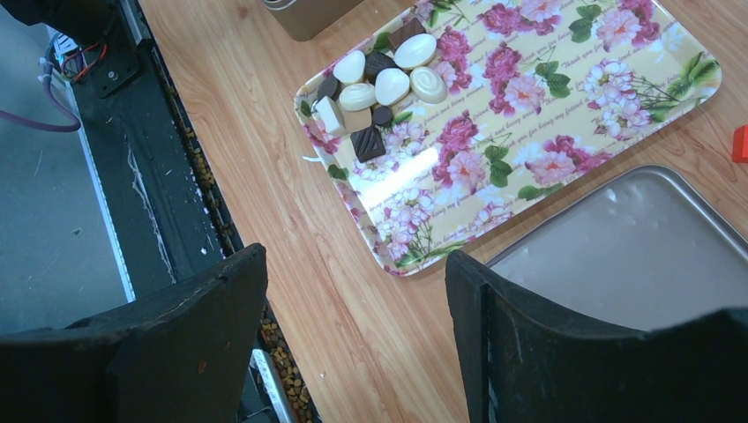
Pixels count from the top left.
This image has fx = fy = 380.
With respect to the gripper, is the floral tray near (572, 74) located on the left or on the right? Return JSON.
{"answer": "right"}

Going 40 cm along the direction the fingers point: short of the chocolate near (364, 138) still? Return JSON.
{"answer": false}

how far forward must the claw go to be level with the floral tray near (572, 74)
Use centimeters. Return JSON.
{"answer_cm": 20.5}

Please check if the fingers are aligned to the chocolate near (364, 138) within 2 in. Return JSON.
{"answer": false}

